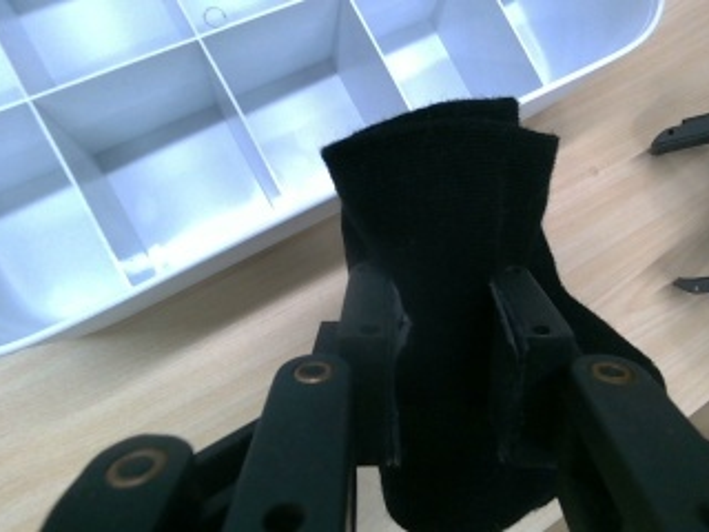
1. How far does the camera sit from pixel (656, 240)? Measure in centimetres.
Roughly 26.9 centimetres
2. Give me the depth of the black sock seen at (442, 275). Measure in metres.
Roughly 0.093 metres
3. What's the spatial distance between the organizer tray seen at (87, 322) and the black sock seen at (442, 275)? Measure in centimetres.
Roughly 12.3 centimetres
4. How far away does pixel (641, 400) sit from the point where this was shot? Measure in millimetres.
Roughly 60 millimetres
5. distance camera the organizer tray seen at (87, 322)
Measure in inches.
Roughly 6.3 inches
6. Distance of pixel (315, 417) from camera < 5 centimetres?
Nope
